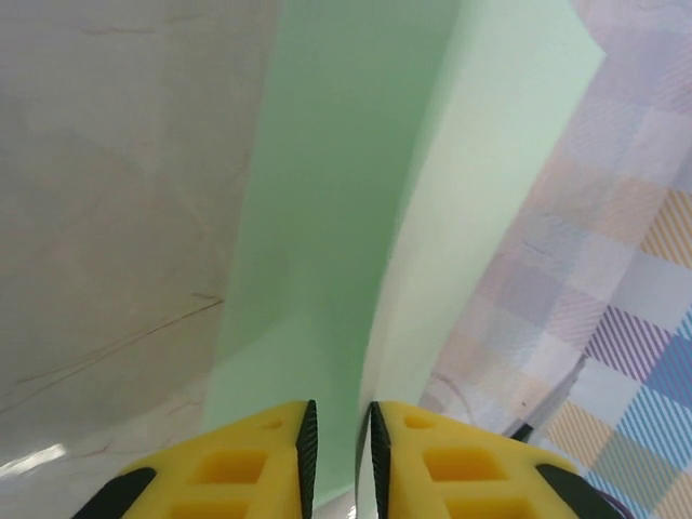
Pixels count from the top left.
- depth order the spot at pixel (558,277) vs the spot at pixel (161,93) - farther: the spot at pixel (558,277)
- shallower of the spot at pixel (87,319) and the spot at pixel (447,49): the spot at pixel (87,319)
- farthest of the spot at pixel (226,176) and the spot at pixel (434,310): the spot at pixel (434,310)
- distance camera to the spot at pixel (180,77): 6.8 cm
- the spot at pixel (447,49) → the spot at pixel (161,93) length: 7.6 cm
